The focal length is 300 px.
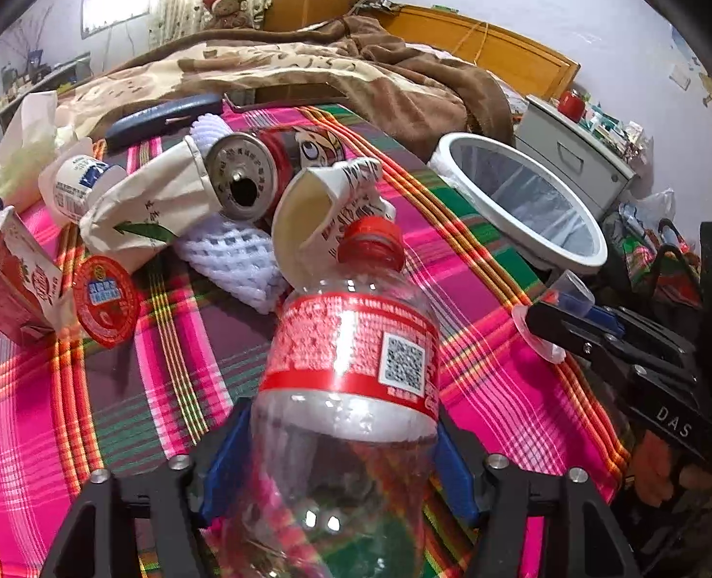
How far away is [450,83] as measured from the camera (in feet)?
2.34

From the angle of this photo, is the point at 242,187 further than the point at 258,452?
Yes

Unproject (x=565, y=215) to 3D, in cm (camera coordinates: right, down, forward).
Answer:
(30.3, -11.6, 34.6)

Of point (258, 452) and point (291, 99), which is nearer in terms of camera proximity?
point (258, 452)

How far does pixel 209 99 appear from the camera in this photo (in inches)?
10.50

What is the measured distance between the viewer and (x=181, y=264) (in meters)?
0.15

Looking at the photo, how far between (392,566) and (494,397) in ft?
0.34

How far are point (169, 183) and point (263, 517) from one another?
0.15 m

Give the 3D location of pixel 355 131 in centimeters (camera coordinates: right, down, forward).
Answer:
(0.1, -17.0, 29.0)

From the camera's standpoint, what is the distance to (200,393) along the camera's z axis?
112mm

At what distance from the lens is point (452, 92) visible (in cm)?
71.8

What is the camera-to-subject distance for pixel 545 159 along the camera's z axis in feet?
2.39

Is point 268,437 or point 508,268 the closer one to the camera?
point 268,437

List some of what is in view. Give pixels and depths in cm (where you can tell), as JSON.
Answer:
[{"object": "round red lid", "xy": [106, 301], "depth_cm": 10.4}, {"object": "plaid cloth", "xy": [102, 396], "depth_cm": 9.8}, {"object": "red drink can", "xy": [247, 178], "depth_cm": 13.1}, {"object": "crushed paper cup", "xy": [330, 217], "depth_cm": 11.5}, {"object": "clear plastic bottle", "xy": [349, 372]}, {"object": "red carton", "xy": [14, 280]}]

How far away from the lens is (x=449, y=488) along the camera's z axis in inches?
2.86

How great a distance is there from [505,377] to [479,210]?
0.16 m

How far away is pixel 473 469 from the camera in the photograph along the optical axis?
0.07 meters

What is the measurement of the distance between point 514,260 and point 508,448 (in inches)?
5.62
